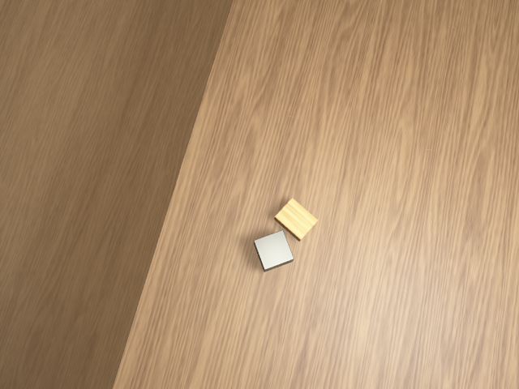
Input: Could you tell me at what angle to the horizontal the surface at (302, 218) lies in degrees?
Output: Approx. 0°
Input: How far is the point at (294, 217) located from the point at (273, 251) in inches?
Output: Approx. 3.1 inches
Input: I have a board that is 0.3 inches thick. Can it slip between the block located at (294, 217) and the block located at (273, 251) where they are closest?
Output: Yes
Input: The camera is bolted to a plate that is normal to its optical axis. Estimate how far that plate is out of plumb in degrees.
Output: Approx. 76°
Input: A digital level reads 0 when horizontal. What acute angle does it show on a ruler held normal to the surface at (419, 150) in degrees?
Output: Approx. 90°
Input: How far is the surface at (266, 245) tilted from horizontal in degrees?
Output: Approx. 0°
